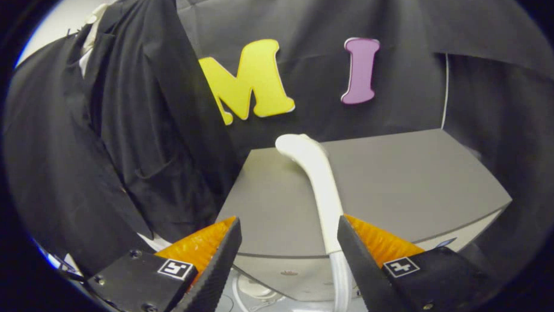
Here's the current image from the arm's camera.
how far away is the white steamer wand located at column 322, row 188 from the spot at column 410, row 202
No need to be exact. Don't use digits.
five inches
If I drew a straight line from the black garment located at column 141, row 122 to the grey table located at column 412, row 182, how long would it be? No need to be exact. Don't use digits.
eighteen inches
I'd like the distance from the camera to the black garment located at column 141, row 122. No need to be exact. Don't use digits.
ten inches
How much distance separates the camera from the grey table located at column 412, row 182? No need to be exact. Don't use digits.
ten inches
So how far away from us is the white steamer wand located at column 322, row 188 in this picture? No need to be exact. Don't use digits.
eleven inches
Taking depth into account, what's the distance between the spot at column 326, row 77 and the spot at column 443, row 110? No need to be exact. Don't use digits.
twenty-two inches
